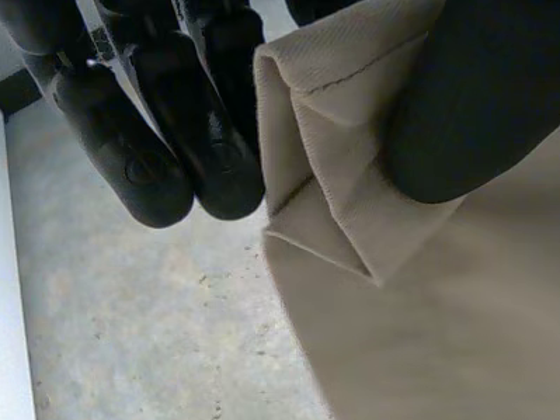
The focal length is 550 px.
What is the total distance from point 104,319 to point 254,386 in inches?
13.64

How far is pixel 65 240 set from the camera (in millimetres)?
1204

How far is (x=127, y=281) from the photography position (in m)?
1.09

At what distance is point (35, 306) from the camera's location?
1.12 meters

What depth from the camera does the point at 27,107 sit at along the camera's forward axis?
1526 millimetres

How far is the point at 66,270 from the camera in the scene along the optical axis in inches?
45.39

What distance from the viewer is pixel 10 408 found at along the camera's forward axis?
3.023 feet

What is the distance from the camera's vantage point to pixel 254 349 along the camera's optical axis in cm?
92.2

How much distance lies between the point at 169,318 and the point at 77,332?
19.4 cm

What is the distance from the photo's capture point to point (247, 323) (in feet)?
3.13

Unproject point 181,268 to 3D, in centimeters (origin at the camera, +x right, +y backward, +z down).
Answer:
(-18.9, -106.1, 11.4)

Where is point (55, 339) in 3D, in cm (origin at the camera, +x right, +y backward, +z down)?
(-43.5, -106.5, 25.1)

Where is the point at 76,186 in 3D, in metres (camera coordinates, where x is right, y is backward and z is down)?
(-0.473, -1.290, -0.055)

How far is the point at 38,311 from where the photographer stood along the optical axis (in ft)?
3.66
